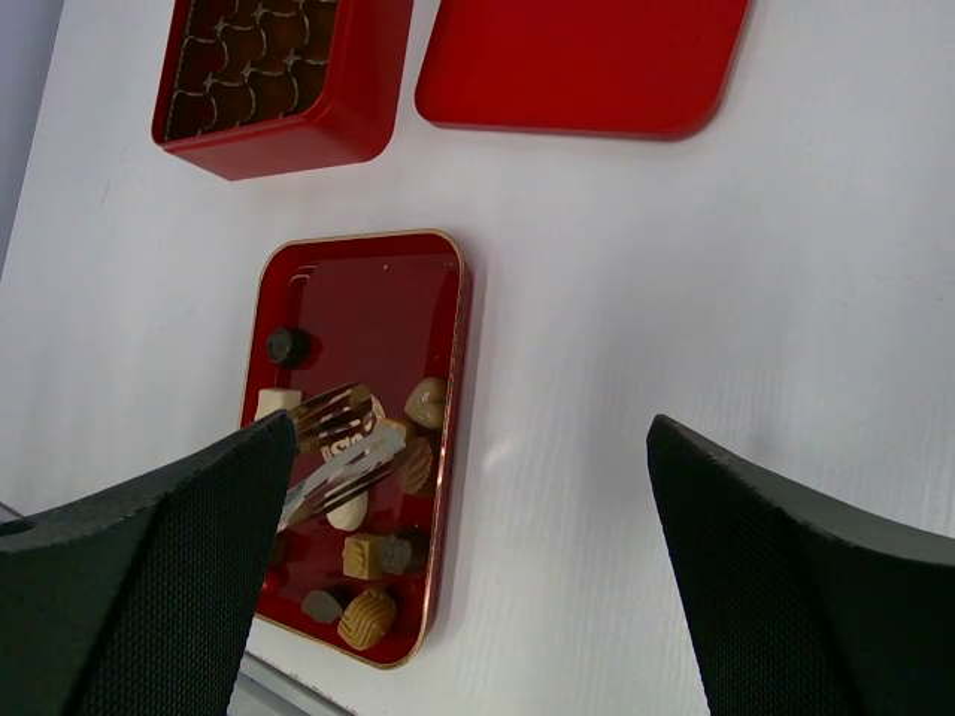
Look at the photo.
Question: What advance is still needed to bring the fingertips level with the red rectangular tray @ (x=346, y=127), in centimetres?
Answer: About 25.4 centimetres.

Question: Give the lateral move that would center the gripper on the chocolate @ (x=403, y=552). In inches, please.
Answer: Probably 1.5 inches to the left.

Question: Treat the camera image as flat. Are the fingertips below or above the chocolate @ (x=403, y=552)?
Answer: In the camera image, the fingertips are above the chocolate @ (x=403, y=552).

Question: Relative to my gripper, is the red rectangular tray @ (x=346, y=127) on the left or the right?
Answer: Looks like left.

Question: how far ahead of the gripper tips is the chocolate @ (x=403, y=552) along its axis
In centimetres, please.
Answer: 3.7 centimetres from the fingertips.

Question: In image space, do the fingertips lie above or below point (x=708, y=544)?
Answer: The fingertips appear above point (x=708, y=544) in the frame.

